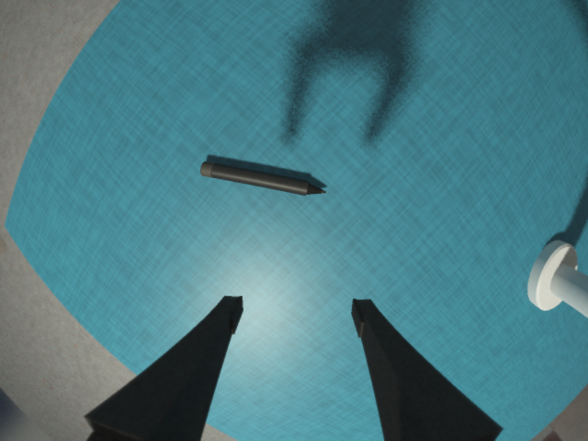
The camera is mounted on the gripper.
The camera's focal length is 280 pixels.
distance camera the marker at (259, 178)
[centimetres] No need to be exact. 22 centimetres
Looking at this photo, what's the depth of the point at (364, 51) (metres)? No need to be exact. 0.20 metres
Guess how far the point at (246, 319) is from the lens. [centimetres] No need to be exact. 26 centimetres
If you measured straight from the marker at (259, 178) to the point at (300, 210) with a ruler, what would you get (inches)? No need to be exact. 2 inches
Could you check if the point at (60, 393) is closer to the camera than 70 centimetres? No
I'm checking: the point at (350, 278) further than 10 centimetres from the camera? Yes
